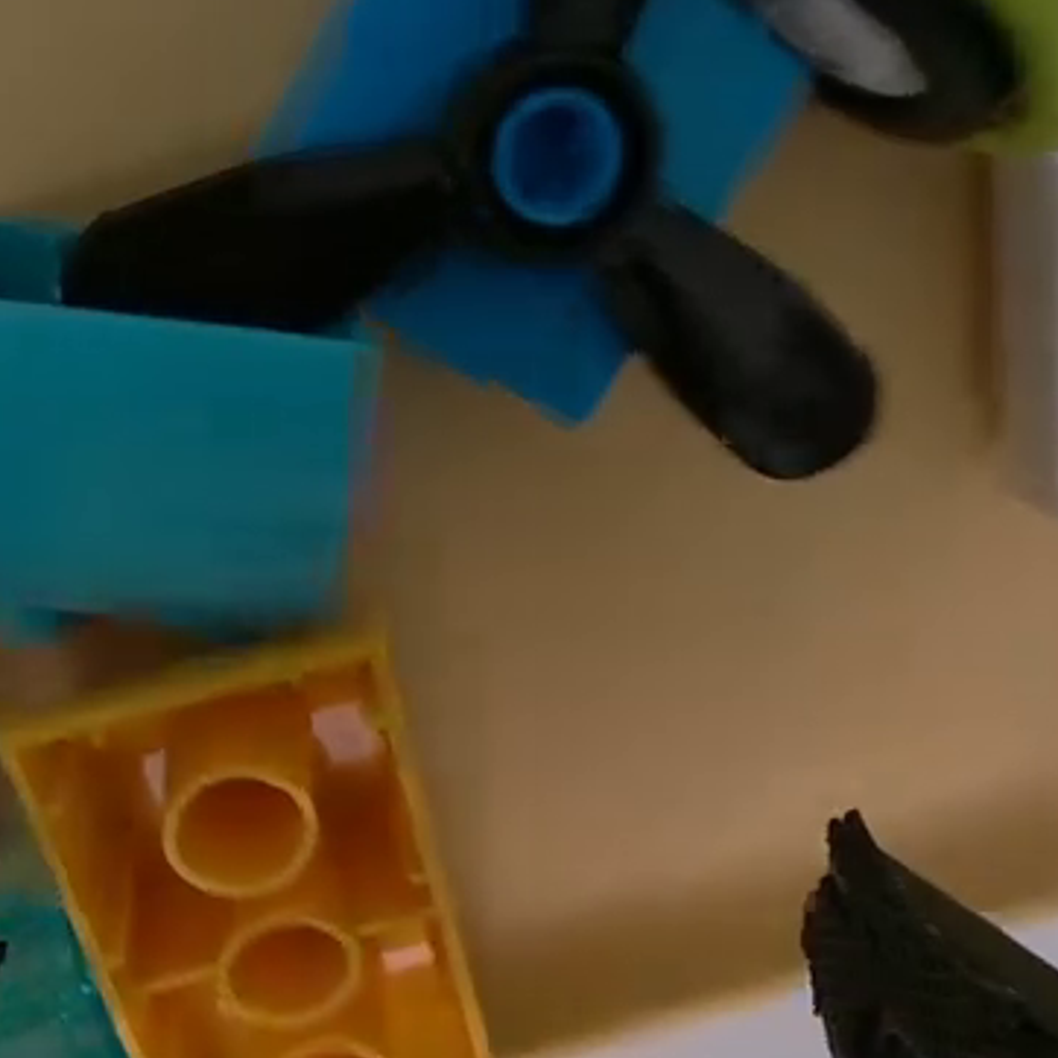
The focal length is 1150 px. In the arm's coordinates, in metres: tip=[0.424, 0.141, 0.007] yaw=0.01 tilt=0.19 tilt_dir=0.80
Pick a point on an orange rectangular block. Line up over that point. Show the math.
Orange rectangular block: at (290, 968)
Going straight down, the gripper lands at: (362, 838)
Gap right in the picture ~ -0.007 m
Gap up in the picture ~ -0.013 m
Picture right, in the arm's axes = (cos(yaw), sin(yaw)) = (cos(0.01), sin(0.01)) = (1.000, 0.010)
Picture up, in the arm's axes = (-sin(yaw), cos(yaw)) = (-0.010, 1.000)
Move = gap right * picture right + gap up * picture up = -0.007 * (1.000, 0.010) + (-0.013) * (-0.010, 1.000) = (-0.007, -0.013) m
Target = tip + move = (0.424, 0.141) + (-0.007, -0.013) = (0.417, 0.128) m
Distance to move = sqrt((-0.007)**2 + (-0.013)**2) = 0.015 m
Already lined up (within 0.02 m)? 0.015 < 0.02, so yes
